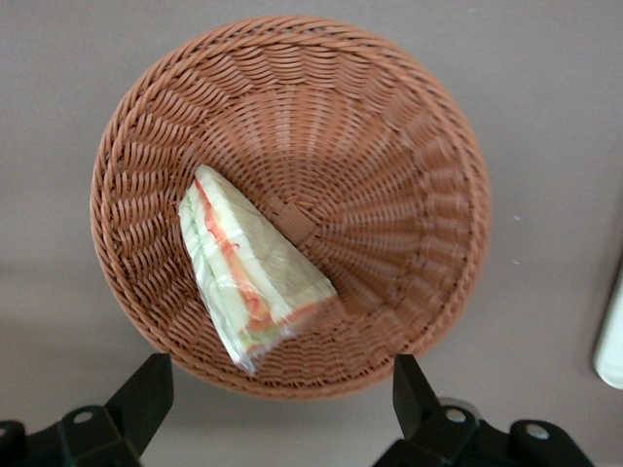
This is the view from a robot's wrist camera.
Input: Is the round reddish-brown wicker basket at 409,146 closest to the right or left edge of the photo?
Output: right
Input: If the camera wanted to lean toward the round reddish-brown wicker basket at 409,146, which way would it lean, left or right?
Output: right
